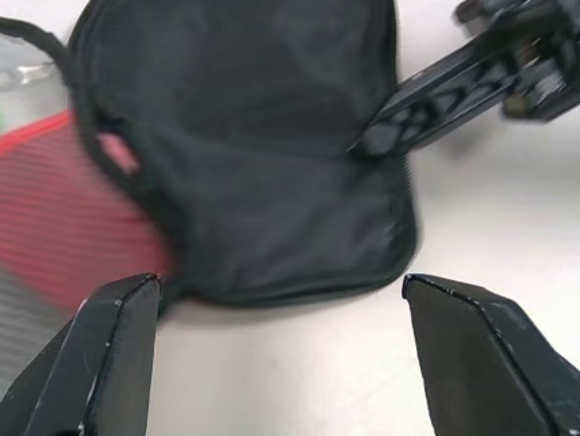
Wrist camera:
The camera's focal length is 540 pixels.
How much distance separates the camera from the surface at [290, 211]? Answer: 0.226 meters
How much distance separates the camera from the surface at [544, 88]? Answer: 0.219 meters
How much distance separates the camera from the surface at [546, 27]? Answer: 0.203 meters
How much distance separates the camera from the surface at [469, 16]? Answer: 0.230 meters
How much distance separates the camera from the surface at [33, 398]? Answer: 0.060 meters
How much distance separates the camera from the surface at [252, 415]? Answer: 0.173 meters
